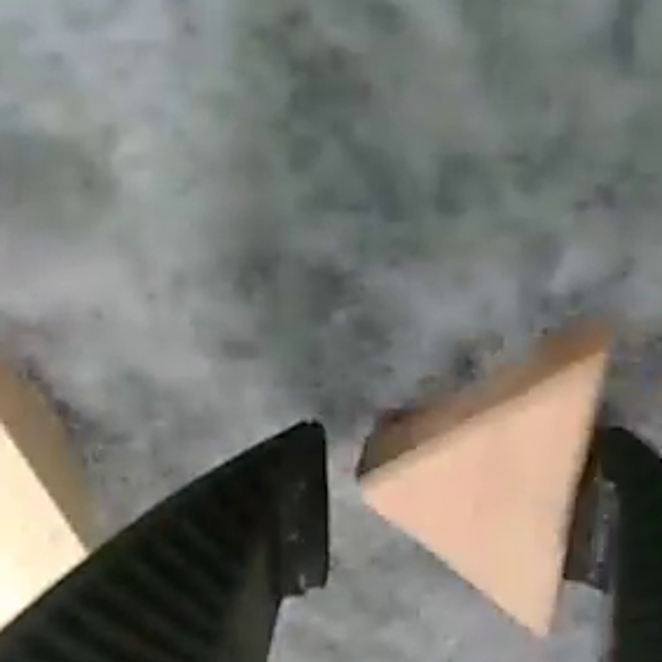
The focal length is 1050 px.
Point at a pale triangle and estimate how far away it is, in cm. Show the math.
Pixel: (497, 487)
Edge pixels: (370, 436), (578, 480)
Apparent size = √((578 - 370)² + (480 - 436)²) = 213 px
Physical size ≈ 2.4 cm
Depth = focal length × physical size / apparent size = 1050 × 2.4 / 213 = 11.8 cm
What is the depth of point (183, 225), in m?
0.106
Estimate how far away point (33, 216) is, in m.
0.105
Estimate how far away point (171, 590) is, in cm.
9.7
